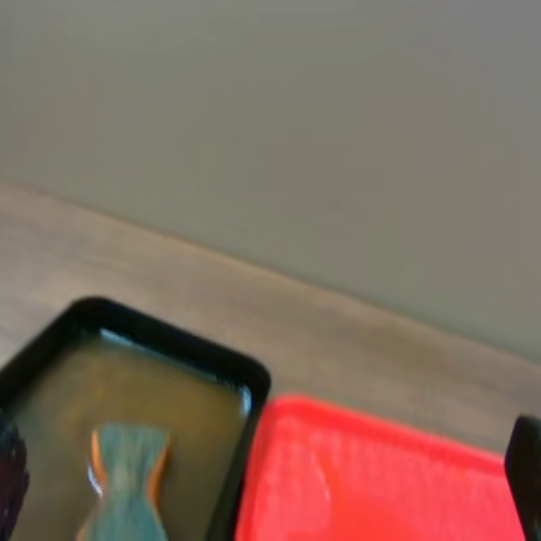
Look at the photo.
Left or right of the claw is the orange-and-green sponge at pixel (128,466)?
Left
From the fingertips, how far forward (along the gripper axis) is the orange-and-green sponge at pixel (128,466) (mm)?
157 mm
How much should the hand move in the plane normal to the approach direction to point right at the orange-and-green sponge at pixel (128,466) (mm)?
Left by 89 mm; down by 180 mm
